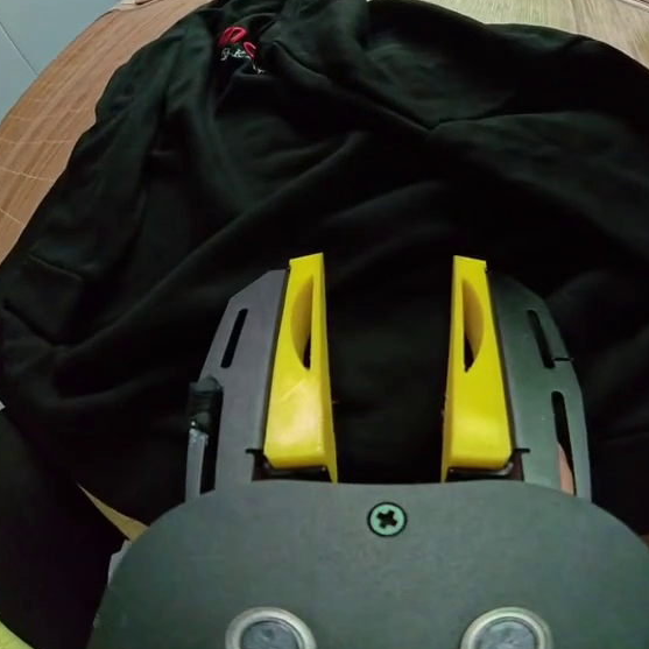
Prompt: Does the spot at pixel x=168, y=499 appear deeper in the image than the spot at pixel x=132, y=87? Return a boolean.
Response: False

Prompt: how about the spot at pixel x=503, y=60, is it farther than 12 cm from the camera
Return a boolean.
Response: True

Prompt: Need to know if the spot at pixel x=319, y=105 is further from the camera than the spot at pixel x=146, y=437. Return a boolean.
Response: True

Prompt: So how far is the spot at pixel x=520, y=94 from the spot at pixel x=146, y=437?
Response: 34.1 cm

